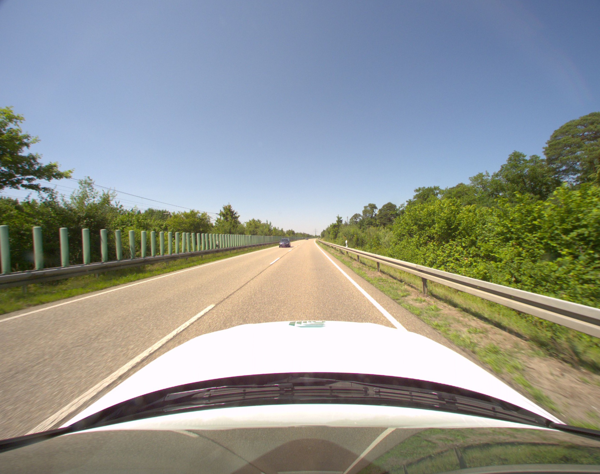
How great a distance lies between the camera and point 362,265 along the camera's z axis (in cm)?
1290

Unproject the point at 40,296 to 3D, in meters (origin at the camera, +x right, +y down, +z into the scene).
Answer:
(-6.65, 1.52, 5.67)

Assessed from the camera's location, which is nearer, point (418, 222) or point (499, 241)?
point (499, 241)

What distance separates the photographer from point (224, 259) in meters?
16.7

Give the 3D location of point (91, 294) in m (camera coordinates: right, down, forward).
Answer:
(-6.07, 1.66, 6.41)

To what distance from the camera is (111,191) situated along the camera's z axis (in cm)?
1198

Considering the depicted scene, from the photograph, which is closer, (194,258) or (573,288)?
(573,288)

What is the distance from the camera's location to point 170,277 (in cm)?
910

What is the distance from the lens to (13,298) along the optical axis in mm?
5437

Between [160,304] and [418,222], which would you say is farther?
[418,222]

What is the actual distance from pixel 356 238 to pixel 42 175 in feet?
107

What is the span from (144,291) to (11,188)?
709 centimetres

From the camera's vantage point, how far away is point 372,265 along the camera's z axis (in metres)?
12.1

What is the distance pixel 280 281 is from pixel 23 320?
5.85 m

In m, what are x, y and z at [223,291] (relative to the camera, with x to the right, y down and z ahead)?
(-2.33, 1.59, 6.49)

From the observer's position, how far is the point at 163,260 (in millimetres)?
11265

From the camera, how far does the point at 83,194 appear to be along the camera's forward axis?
11.5 m

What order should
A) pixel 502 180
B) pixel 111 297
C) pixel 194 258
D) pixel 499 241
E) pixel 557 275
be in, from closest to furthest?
1. pixel 557 275
2. pixel 111 297
3. pixel 499 241
4. pixel 194 258
5. pixel 502 180

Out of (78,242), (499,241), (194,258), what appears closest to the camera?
(499,241)

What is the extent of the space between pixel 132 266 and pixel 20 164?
5.03 m

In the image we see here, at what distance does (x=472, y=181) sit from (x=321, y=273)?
45433mm

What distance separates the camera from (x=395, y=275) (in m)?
9.24

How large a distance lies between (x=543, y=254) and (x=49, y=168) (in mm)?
17754
